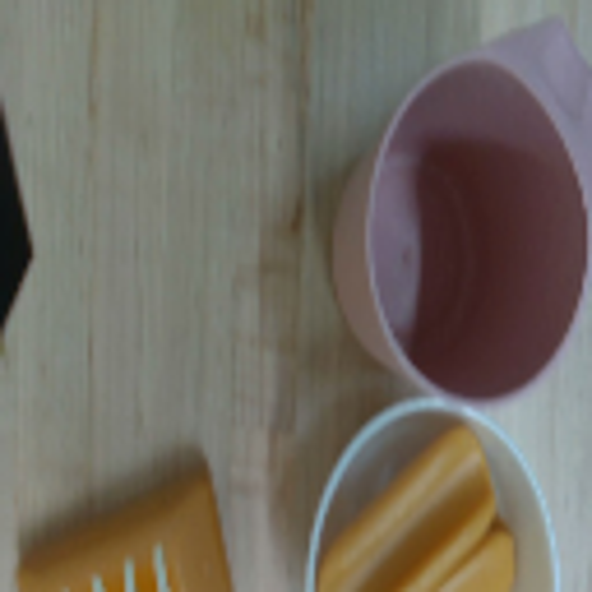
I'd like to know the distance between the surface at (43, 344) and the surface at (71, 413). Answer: 3cm.
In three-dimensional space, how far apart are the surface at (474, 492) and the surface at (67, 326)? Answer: 21cm.
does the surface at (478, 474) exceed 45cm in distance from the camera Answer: No.
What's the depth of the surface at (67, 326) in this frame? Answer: 29cm.
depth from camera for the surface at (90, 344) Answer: 29cm.
